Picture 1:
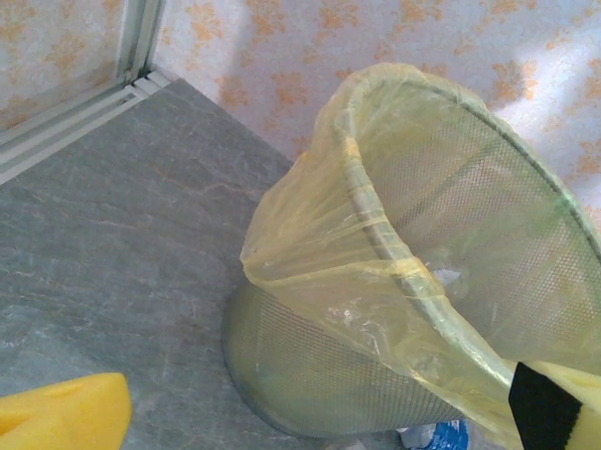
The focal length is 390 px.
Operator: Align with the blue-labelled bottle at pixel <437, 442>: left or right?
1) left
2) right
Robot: 2
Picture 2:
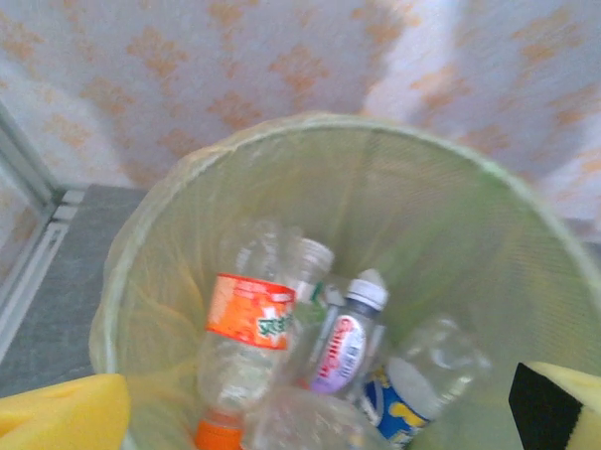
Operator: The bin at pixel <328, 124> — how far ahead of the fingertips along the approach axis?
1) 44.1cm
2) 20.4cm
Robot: 2
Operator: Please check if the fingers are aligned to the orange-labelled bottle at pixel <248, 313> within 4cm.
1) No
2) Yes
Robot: 1
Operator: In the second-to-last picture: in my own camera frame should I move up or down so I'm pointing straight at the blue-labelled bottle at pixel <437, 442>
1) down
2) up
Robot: 1
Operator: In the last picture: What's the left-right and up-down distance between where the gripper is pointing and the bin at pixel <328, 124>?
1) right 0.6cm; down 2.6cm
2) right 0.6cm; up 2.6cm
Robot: 2
